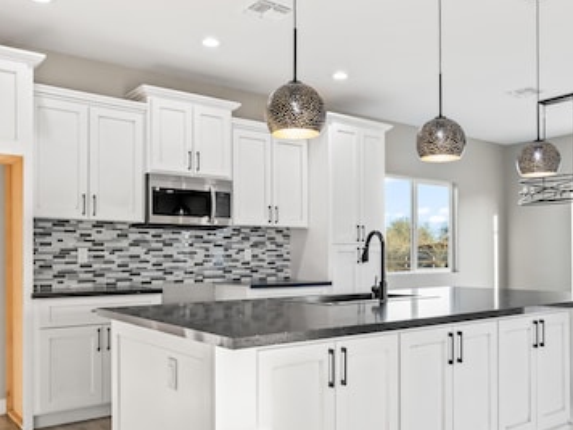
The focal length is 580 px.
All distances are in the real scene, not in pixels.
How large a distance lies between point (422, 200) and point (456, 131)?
4338mm

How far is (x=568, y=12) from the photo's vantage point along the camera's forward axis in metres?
3.87

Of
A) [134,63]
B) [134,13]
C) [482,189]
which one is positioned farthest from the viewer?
[482,189]

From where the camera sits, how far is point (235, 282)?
5.26 meters

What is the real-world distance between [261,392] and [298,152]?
3.86m

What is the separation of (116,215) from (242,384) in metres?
2.89

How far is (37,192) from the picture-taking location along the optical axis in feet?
14.2

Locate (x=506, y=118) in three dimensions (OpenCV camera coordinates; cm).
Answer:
(260, -114, 682)

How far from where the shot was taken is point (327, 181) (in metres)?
5.59

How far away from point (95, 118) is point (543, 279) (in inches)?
243

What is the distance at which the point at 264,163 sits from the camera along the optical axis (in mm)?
5497

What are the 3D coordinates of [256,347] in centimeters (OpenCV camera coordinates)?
(-10, 47, 206)

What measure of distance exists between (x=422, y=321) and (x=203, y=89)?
3773mm

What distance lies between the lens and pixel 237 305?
294 centimetres

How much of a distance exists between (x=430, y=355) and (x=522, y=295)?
3.96 feet

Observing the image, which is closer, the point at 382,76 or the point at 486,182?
the point at 382,76

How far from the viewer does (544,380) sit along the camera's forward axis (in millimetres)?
3276

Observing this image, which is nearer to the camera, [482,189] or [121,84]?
[121,84]

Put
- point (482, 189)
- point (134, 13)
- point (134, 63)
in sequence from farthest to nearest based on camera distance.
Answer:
point (482, 189)
point (134, 63)
point (134, 13)

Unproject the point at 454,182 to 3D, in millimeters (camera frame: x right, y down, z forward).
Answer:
(2273, -427, 7758)

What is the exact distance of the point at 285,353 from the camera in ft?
7.18

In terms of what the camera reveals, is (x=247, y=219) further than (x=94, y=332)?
Yes

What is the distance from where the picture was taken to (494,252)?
820cm
